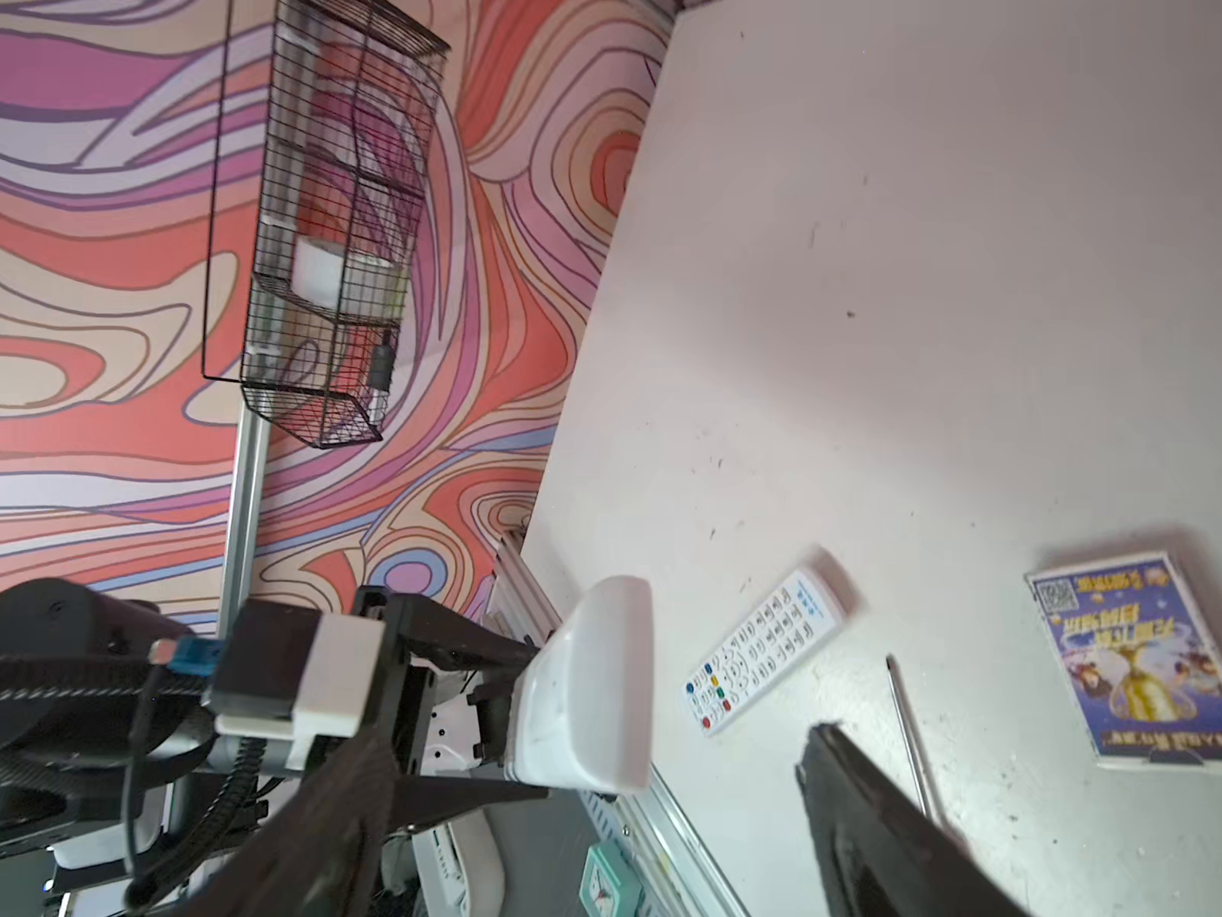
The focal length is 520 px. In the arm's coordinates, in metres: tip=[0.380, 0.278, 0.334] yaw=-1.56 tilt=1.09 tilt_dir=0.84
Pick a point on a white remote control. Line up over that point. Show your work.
White remote control: at (796, 619)
Going straight down, the gripper lands at: (1067, 626)
Error right in the image ≈ -0.157 m
Error up in the image ≈ -0.008 m
Image right, in the arm's axes = (cos(yaw), sin(yaw)) = (cos(-1.56), sin(-1.56)) = (0.011, -1.000)
Image up, in the arm's axes = (-sin(yaw), cos(yaw)) = (1.000, 0.011)
Move = error right · image right + error up · image up = -0.157 · (0.011, -1.000) + (-0.008) · (1.000, 0.011) = (-0.010, 0.157) m
Target = tip + move = (0.380, 0.278) + (-0.010, 0.157) = (0.370, 0.435) m
Length of the move = √((-0.010)² + 0.157²) = 0.157 m
Lined up before moving (within 0.02 m)? 0.157 ≥ 0.02, so no
